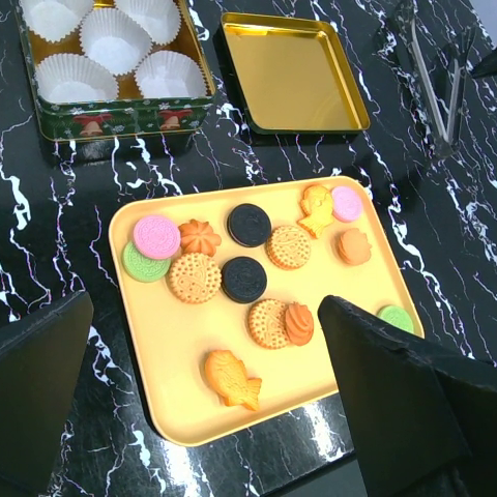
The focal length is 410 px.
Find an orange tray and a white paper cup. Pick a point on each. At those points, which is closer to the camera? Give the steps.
Orange tray: at (174, 333), depth ≈ 36.2 cm
White paper cup: at (68, 78), depth ≈ 39.9 cm
Comparison: 36.2 < 39.9
Closer to the camera: orange tray
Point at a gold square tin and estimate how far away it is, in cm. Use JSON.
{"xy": [298, 88], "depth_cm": 51.8}
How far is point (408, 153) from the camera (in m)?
0.55
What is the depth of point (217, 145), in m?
0.45
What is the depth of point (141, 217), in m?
0.39
